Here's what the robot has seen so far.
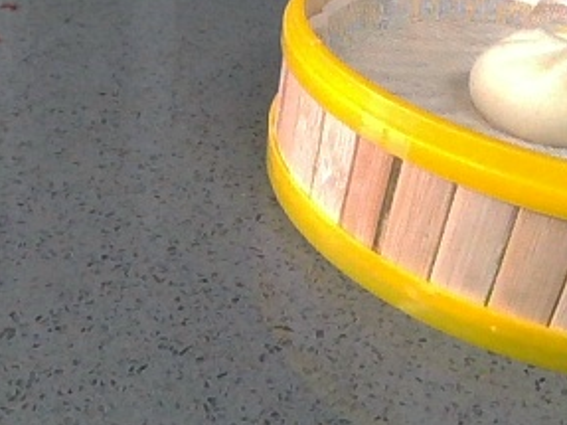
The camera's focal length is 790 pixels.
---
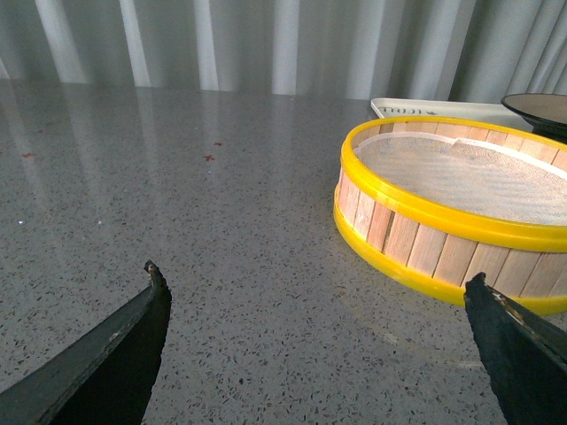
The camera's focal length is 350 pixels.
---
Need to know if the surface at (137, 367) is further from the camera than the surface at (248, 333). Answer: no
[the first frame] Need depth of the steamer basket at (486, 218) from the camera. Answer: 233 mm
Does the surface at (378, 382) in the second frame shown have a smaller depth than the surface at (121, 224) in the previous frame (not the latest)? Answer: yes
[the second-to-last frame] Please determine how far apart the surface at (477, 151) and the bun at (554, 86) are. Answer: 89 mm
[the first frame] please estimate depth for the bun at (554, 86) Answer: 298 mm
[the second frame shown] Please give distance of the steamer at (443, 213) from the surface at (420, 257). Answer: 36 mm
